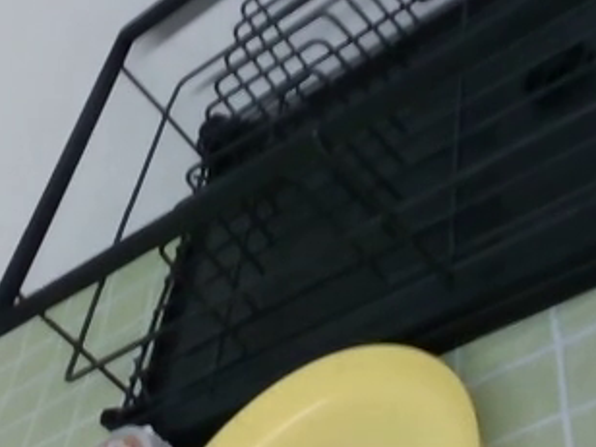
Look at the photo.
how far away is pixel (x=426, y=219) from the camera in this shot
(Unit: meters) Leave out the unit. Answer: 0.54
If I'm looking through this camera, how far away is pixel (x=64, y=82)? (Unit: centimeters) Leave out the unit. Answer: 82
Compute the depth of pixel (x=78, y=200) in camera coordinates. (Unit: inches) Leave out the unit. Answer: 34
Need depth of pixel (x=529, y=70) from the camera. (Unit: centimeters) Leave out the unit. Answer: 57
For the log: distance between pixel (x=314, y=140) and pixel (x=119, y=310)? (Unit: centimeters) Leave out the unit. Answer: 35
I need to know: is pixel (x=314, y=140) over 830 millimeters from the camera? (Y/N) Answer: N
